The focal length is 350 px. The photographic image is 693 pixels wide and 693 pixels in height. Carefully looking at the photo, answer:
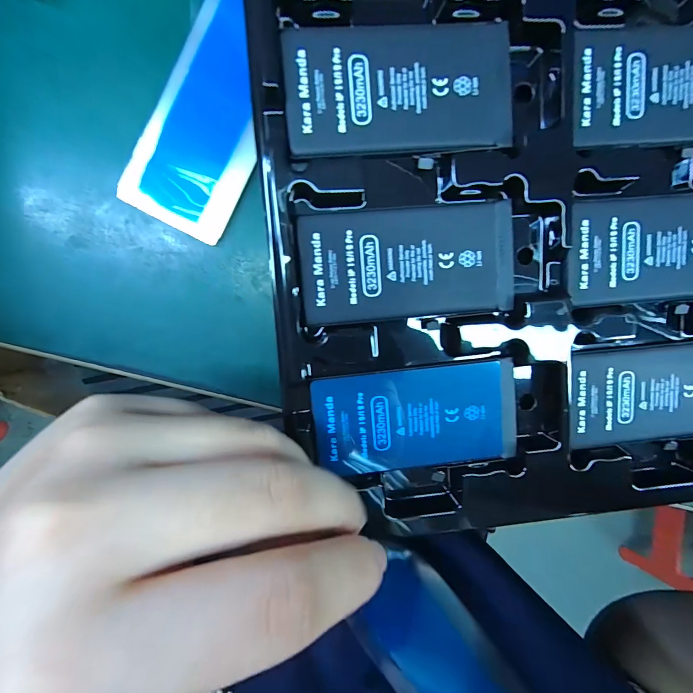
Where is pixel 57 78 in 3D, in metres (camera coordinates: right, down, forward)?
(-0.190, -0.176, 0.231)

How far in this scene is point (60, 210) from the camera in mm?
229

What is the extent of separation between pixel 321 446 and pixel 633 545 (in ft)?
4.451

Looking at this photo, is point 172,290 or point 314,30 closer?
point 314,30

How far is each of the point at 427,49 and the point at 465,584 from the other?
25.4 cm

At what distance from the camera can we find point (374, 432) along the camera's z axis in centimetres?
14.7

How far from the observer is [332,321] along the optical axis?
0.139m

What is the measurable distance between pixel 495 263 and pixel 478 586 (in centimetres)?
17.6

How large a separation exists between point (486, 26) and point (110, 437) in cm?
18.5

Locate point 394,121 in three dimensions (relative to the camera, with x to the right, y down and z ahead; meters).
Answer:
(0.018, -0.084, 0.133)

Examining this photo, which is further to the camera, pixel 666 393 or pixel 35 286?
pixel 35 286

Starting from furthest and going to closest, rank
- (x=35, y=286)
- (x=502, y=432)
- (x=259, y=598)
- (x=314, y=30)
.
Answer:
(x=35, y=286)
(x=502, y=432)
(x=314, y=30)
(x=259, y=598)

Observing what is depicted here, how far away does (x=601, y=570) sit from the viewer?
3.620ft

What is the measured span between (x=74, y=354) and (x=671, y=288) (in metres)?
0.340

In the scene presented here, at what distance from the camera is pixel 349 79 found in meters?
0.129

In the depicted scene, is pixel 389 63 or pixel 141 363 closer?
pixel 389 63

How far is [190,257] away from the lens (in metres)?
0.239

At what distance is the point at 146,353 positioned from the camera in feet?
0.805

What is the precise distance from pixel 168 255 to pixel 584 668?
0.330m

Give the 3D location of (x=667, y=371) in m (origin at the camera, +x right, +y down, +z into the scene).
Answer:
(0.141, 0.011, 0.155)

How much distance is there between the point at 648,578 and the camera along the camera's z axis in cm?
99.0

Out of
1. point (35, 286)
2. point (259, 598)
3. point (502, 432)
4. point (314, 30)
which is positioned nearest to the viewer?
point (259, 598)

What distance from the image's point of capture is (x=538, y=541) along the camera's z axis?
50.78 inches
